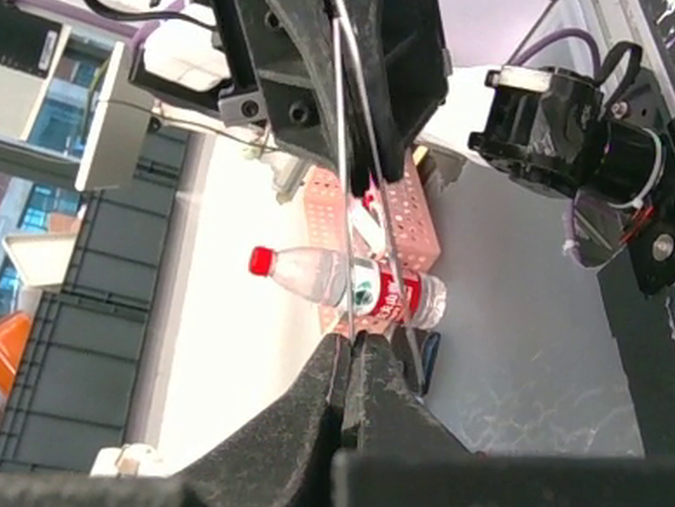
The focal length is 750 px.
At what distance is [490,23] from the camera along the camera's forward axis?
83.9cm

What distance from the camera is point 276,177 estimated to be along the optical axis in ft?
5.170

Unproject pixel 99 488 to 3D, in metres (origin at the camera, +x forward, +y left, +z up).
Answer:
(0.033, 0.010, -0.010)

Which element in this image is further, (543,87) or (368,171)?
(543,87)

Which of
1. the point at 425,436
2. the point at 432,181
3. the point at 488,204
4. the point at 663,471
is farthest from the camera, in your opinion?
the point at 432,181

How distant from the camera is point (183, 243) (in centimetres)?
273.9

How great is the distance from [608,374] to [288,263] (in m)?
0.381

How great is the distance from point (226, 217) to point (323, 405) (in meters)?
2.771

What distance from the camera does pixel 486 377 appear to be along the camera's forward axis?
737 millimetres

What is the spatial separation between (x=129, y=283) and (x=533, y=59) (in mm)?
2034

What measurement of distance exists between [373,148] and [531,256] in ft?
1.836

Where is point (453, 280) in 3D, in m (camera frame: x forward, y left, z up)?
(0.861, -0.135, -0.031)

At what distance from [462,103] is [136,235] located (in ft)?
7.584

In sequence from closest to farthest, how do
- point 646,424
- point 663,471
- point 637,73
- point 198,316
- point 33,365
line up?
point 663,471
point 646,424
point 637,73
point 33,365
point 198,316

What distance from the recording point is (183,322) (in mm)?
2592

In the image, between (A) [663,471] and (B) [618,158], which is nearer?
(A) [663,471]

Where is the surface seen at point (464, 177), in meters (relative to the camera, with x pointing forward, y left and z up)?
(0.907, -0.155, 0.092)

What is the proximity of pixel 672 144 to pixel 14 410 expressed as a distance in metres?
2.198

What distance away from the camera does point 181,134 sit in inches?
118.19

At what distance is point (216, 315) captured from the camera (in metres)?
2.630

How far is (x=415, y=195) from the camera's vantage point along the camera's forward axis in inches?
38.35

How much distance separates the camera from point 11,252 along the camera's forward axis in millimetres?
2534

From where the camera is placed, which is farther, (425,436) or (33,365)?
(33,365)
